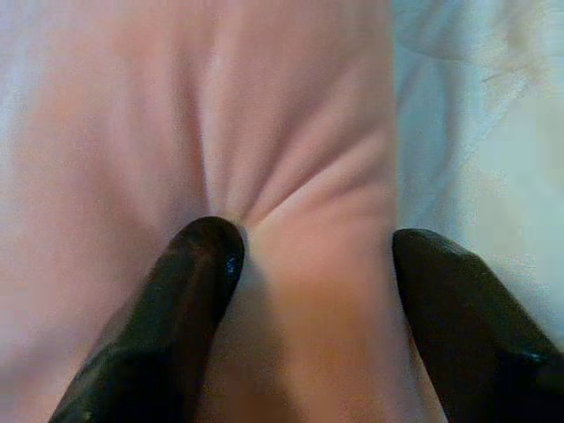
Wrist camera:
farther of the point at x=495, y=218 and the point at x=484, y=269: point at x=495, y=218
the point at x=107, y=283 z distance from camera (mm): 85
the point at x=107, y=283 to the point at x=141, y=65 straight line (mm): 55
